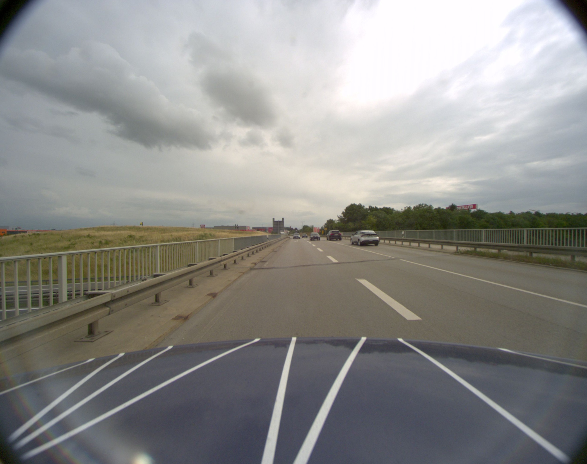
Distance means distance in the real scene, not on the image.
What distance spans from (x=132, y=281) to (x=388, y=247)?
1705cm

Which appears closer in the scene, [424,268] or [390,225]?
[424,268]

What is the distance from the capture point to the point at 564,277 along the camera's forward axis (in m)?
6.43

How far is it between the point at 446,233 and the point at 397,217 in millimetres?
54637

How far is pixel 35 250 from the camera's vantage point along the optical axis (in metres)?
49.6

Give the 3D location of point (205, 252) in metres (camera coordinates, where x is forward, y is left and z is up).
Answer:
(8.47, 3.67, -0.74)

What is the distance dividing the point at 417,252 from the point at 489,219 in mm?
85714

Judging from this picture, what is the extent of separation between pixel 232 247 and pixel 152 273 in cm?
664

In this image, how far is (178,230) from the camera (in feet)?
248

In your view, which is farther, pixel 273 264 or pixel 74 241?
pixel 74 241

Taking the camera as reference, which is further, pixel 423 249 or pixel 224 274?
pixel 423 249

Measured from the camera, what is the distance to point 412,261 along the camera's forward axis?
10.2 m

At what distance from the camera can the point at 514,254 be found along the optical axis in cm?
926

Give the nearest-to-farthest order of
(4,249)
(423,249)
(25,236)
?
(423,249) < (4,249) < (25,236)

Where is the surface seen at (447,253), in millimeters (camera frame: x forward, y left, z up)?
(12400, -9199, -1174)

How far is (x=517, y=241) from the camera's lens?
11.8 m

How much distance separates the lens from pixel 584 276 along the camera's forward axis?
6415 mm

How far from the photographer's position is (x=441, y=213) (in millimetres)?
71113

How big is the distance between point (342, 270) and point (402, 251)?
769 cm

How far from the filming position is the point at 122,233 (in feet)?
214

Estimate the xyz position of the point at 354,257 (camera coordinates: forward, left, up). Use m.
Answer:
(12.35, -3.62, -1.38)

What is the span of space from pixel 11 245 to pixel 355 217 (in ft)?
326

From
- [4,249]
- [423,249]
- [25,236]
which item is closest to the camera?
[423,249]
